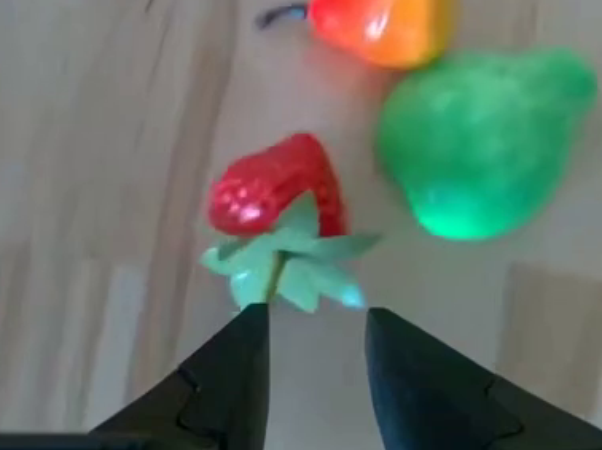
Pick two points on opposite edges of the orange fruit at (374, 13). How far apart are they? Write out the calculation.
True size ≈ 5.0 cm
Edge pixels: (265, 13), (453, 13)
Size in the image = 453 − 265 = 188 px
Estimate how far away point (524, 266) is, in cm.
13.7
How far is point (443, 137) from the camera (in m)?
0.121
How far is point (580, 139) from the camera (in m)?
0.141
